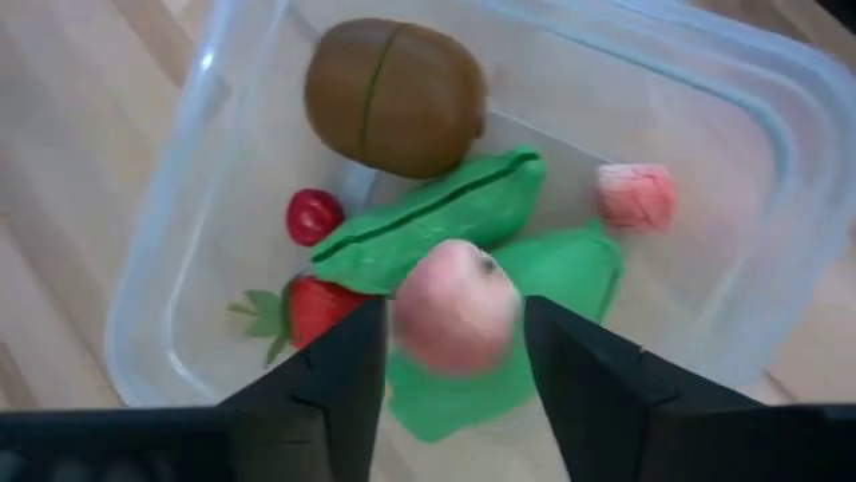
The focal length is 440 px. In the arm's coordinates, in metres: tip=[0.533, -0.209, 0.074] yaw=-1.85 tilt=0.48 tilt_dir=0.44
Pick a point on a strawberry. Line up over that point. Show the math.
Strawberry: pixel (314, 311)
Going straight down, the gripper lands at: (470, 316)
Gap right in the image ~ -0.074 m
Gap up in the image ~ -0.010 m
Image right, in the arm's axes = (cos(yaw), sin(yaw)) = (cos(-1.85), sin(-1.85)) = (-0.276, -0.961)
Image up, in the arm's axes = (-sin(yaw), cos(yaw)) = (0.961, -0.276)
Move = gap right * image right + gap up * image up = -0.074 * (-0.276, -0.961) + (-0.010) * (0.961, -0.276) = (0.011, 0.074) m
Target = tip + move = (0.533, -0.209) + (0.011, 0.074) = (0.544, -0.135) m
Distance to move = sqrt(0.011**2 + 0.074**2) = 0.075 m
Lined up before the move (within 0.02 m)? 0.075 >= 0.02, so no
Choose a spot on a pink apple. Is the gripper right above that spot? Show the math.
Pink apple: pixel (459, 322)
Going straight down, the gripper lands at: (470, 316)
Gap right in the image ~ -0.001 m
Gap up in the image ~ 0.000 m
Image right, in the arm's axes = (cos(yaw), sin(yaw)) = (cos(-1.85), sin(-1.85)) = (-0.276, -0.961)
Image up, in the arm's axes = (-sin(yaw), cos(yaw)) = (0.961, -0.276)
Move = gap right * image right + gap up * image up = -0.001 * (-0.276, -0.961) + 0.000 * (0.961, -0.276) = (0.000, 0.001) m
Target = tip + move = (0.533, -0.209) + (0.000, 0.001) = (0.533, -0.208) m
Distance to move = sqrt(0.000**2 + 0.001**2) = 0.001 m
Lined up (within 0.02 m)? 0.001 < 0.02, so yes
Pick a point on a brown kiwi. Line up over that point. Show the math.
Brown kiwi: pixel (392, 98)
Going straight down, the gripper lands at: (470, 316)
Gap right in the image ~ -0.034 m
Gap up in the image ~ 0.066 m
Image right, in the arm's axes = (cos(yaw), sin(yaw)) = (cos(-1.85), sin(-1.85)) = (-0.276, -0.961)
Image up, in the arm's axes = (-sin(yaw), cos(yaw)) = (0.961, -0.276)
Move = gap right * image right + gap up * image up = -0.034 * (-0.276, -0.961) + 0.066 * (0.961, -0.276) = (0.073, 0.014) m
Target = tip + move = (0.533, -0.209) + (0.073, 0.014) = (0.606, -0.195) m
Distance to move = sqrt(0.073**2 + 0.014**2) = 0.074 m
Lined up before the move (within 0.02 m)? 0.074 >= 0.02, so no
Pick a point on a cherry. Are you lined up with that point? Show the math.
Cherry: pixel (314, 213)
Going straight down, the gripper lands at: (470, 316)
Gap right in the image ~ -0.077 m
Gap up in the image ~ 0.030 m
Image right, in the arm's axes = (cos(yaw), sin(yaw)) = (cos(-1.85), sin(-1.85)) = (-0.276, -0.961)
Image up, in the arm's axes = (-sin(yaw), cos(yaw)) = (0.961, -0.276)
Move = gap right * image right + gap up * image up = -0.077 * (-0.276, -0.961) + 0.030 * (0.961, -0.276) = (0.050, 0.066) m
Target = tip + move = (0.533, -0.209) + (0.050, 0.066) = (0.583, -0.143) m
Distance to move = sqrt(0.050**2 + 0.066**2) = 0.083 m
Lined up (within 0.02 m)? 0.083 >= 0.02, so no
